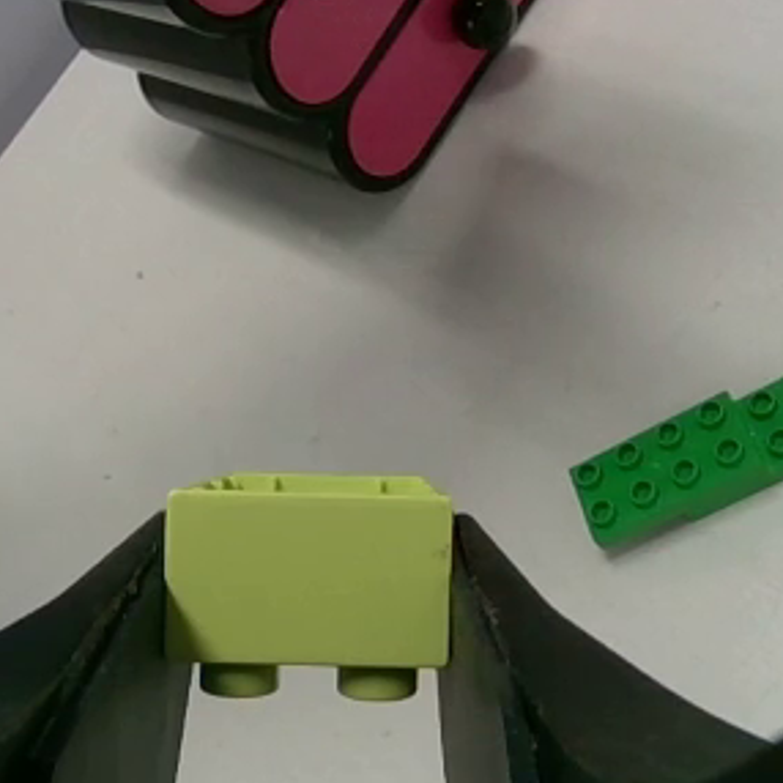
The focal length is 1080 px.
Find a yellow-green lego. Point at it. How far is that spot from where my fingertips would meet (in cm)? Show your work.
Where the fingertips would meet: at (319, 535), depth ~ 14.9 cm
Yellow-green lego: at (288, 565), depth ~ 12.3 cm
Ahead = object depth - fingertip depth = 12.3 - 14.9 = -2.6 cm
Right of the fingertips ~ -0.2 cm
Down from the fingertips ~ 0.1 cm
Distance = sqrt(ahead**2 + right**2 + down**2) = sqrt((-2.6)**2 + (-0.2)**2 + 0.1**2) = 2.6 cm
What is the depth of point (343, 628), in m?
0.124
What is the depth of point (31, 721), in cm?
7.8
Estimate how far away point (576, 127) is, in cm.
48.8
